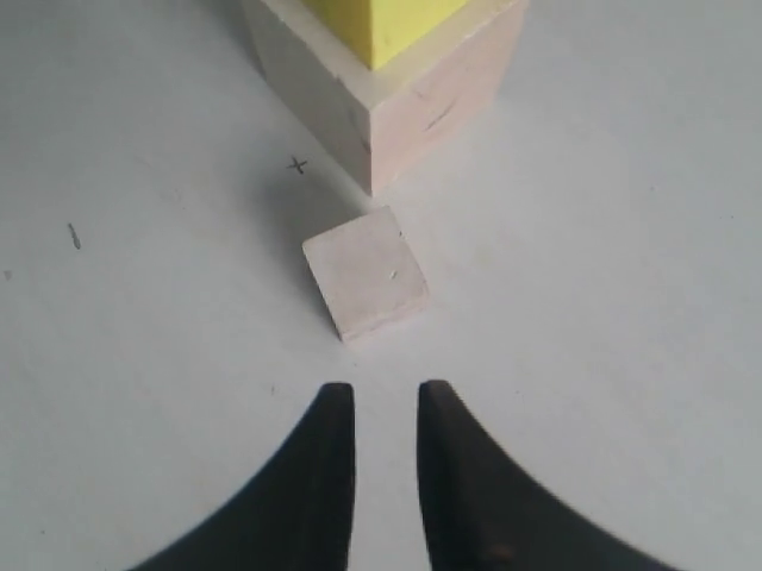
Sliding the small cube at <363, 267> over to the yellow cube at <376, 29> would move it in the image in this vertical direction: up.
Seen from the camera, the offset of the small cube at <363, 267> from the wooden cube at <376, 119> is 0.5 centimetres to the left, 5.2 centimetres down and 1.7 centimetres forward.
